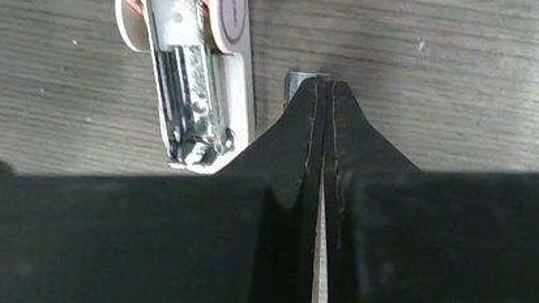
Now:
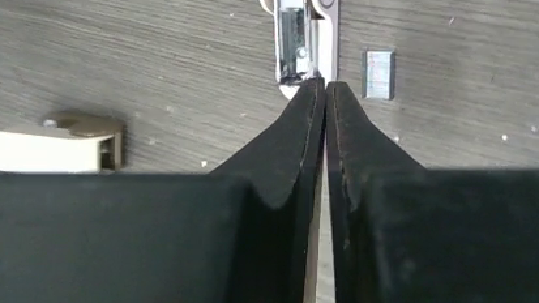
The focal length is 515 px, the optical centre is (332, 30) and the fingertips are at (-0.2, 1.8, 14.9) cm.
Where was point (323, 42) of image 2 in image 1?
[233, 88]
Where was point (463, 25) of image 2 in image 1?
[440, 53]
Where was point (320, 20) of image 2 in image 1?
[226, 57]
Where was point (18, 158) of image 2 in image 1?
out of view
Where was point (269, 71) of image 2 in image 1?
[147, 123]
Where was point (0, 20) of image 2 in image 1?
out of view
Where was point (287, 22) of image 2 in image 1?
[173, 64]
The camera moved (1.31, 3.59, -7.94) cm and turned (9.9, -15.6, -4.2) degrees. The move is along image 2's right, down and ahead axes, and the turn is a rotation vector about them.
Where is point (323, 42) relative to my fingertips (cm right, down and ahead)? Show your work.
Same point in image 1: (233, 88)
Lens distortion: small
Corrected for the turn = (233, 88) rotated by (-9.9, 15.6, 4.2) degrees = (366, 177)
Parallax in y = 177 - 42 = 135 px
Pixels from centre = 177 - 30 = 147 px
Depth = (focal length × move down - pixels from centre × move ahead) / parallax = (515 × 3.59 - 147 × (-7.94)) / 135 = (1848.85 - (-1167.18)) / 135 = 3016.03 / 135 = 22.3 cm
Right of the camera = (x - centre x) × depth / focal length = (323 - 332) × 22.3 / 515 = -0.4 cm
Down from the camera = (y - centre y) × depth / focal length = (42 - 30) × 22.3 / 515 = 0.5 cm
Offset = (right, down, depth) - fingertips = (-0.4, 0.5, 22.3) - (-0.2, 1.8, 14.9) = (-0.2, -1.3, 7.4) cm
Between the fingers? no
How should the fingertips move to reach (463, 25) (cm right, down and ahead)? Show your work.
Same point in image 1: (440, 53)
Lens distortion: small
Corrected for the turn = (440, 53) rotated by (-9.9, 15.6, 4.2) degrees = (599, 166)
Parallax in y = 166 - 25 = 141 px
Pixels from centre = 166 - 30 = 136 px
Depth = (focal length × move down - pixels from centre × move ahead) / parallax = (515 × 3.59 - 136 × (-7.94)) / 141 = (1848.85 - (-1079.84)) / 141 = 2928.69 / 141 = 20.8 cm
Right of the camera = (x - centre x) × depth / focal length = (463 - 332) × 20.8 / 515 = 5.3 cm
Down from the camera = (y - centre y) × depth / focal length = (25 - 30) × 20.8 / 515 = -0.2 cm
Offset = (right, down, depth) - fingertips = (5.3, -0.2, 20.8) - (-0.2, 1.8, 14.9) = (5.5, -2.0, 5.9) cm
Between the fingers? no
